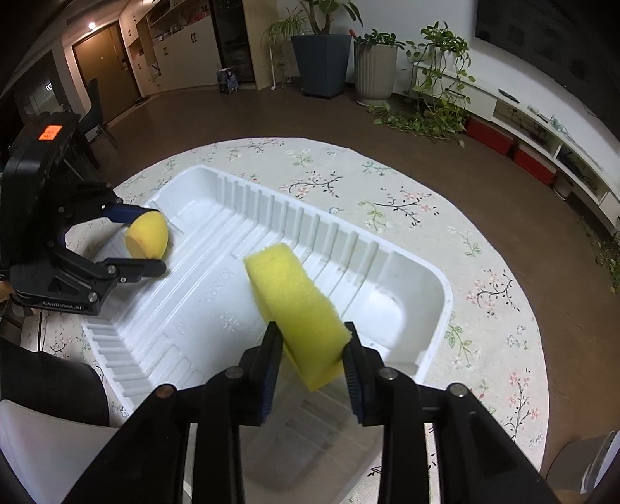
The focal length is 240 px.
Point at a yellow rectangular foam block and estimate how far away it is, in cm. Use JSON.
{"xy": [294, 298], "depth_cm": 10.6}
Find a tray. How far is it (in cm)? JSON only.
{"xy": [407, 279], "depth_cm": 15.1}
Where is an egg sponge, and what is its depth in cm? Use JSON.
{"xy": [147, 240], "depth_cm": 15.6}
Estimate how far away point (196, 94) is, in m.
2.003
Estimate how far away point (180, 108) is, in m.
1.793
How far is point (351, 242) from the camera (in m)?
0.164
